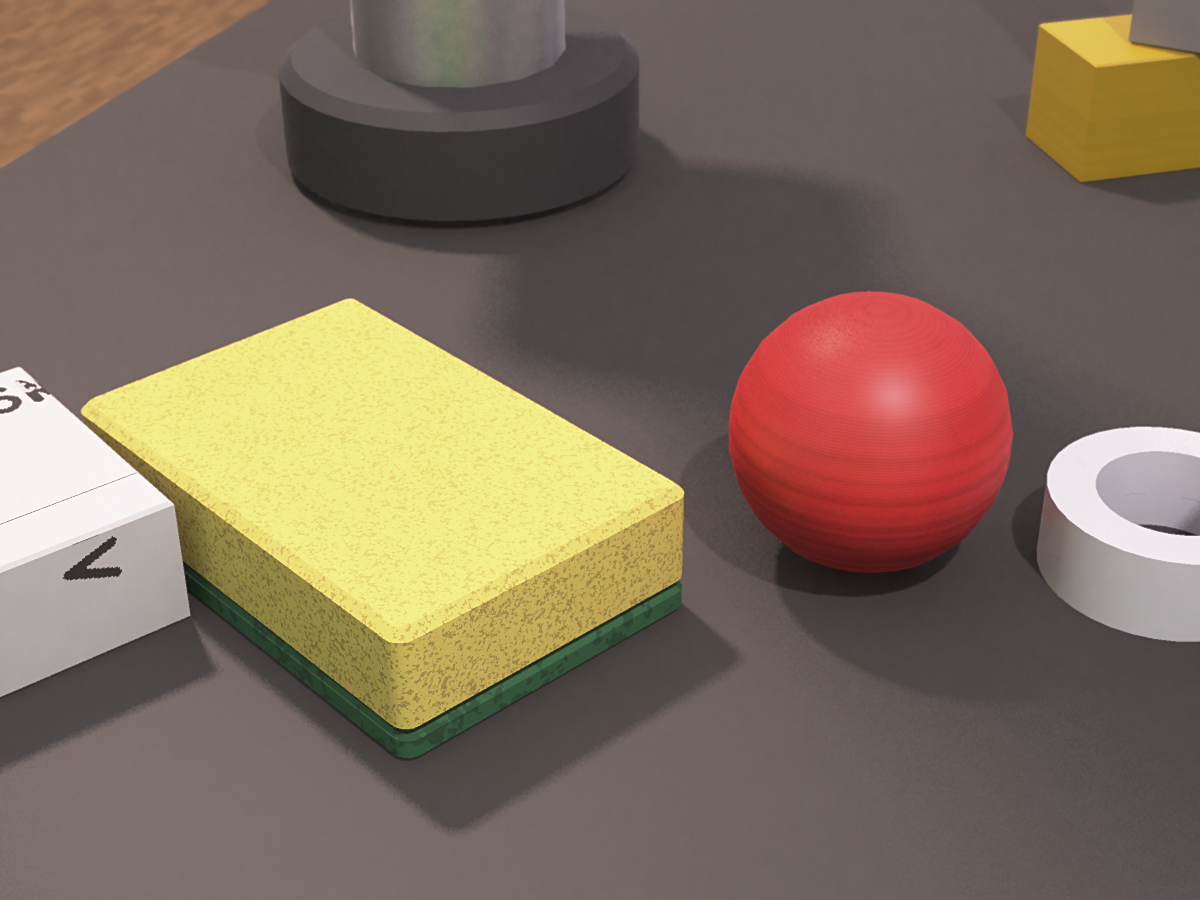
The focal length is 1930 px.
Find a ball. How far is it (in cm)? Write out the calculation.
Pixel: (870, 432)
Edge pixels: (729, 432), (1012, 432)
Size in pixels = 1012 - 729 = 283 px
Actual size ≈ 5.7 cm
Distance = focal length · actual size / size in pixels = 1930 · 5.7 / 283 = 38.9 cm
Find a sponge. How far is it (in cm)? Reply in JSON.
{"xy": [397, 519], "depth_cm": 37.4}
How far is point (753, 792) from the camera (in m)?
0.352
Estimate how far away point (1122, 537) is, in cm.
38.6
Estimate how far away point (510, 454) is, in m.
0.394
